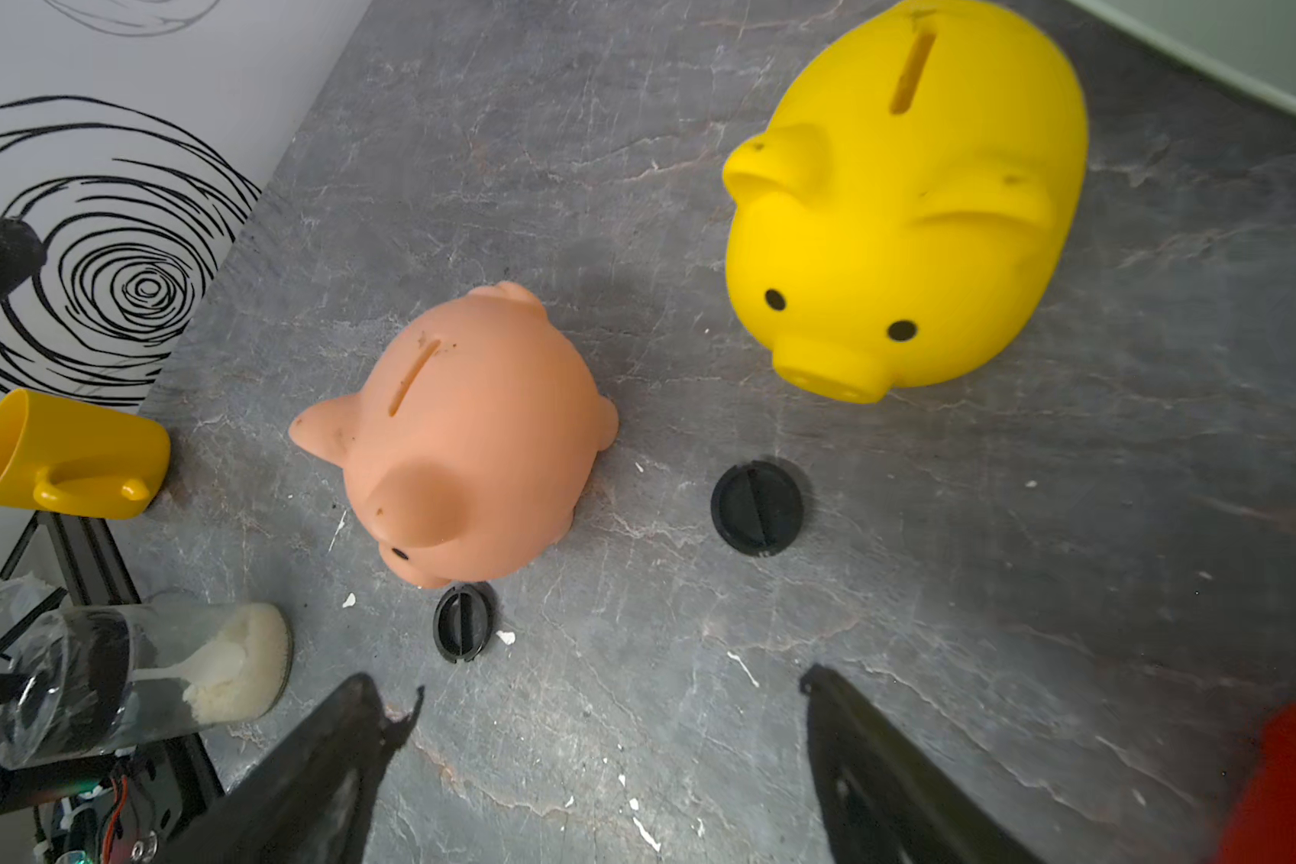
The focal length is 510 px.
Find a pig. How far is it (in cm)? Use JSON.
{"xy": [904, 187], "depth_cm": 13.0}
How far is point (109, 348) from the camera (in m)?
0.528
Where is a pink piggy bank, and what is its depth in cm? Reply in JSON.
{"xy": [471, 432], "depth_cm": 18.4}
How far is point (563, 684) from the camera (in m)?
0.239
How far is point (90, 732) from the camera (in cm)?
24.0
